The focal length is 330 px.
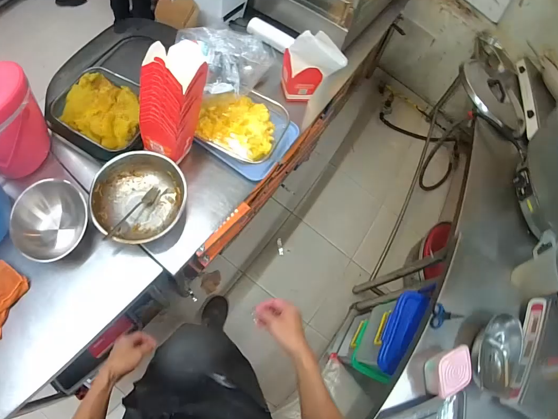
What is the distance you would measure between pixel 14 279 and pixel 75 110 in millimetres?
466

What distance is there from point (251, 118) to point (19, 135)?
0.568m

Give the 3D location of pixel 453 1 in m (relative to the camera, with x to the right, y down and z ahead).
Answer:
(1.121, -1.125, 1.414)

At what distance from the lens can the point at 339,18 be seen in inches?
36.80

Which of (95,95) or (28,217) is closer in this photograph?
(28,217)

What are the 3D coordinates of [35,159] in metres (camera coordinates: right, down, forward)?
(-0.581, -0.113, 0.617)

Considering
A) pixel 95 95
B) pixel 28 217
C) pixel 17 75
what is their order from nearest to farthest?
pixel 17 75
pixel 28 217
pixel 95 95

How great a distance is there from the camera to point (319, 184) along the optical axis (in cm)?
174.1

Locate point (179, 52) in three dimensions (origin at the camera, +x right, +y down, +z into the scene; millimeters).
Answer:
(-195, -325, 592)

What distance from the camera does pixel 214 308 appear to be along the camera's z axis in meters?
1.404

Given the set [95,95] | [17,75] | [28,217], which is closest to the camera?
[17,75]

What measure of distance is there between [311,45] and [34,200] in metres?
0.742

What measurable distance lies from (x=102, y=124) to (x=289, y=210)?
109.5 cm

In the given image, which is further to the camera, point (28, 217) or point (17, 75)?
point (28, 217)

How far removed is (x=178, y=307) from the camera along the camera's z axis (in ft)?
4.437

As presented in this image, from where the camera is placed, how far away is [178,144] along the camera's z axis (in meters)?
0.671

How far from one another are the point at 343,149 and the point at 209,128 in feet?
4.052

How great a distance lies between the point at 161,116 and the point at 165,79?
9.7 centimetres

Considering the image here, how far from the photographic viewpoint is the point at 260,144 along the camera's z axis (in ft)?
2.560

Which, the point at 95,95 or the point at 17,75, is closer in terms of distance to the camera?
the point at 17,75

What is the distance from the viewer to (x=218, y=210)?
75.5 cm

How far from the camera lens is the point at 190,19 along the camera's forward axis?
86.4 centimetres

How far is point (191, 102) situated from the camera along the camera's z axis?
582mm
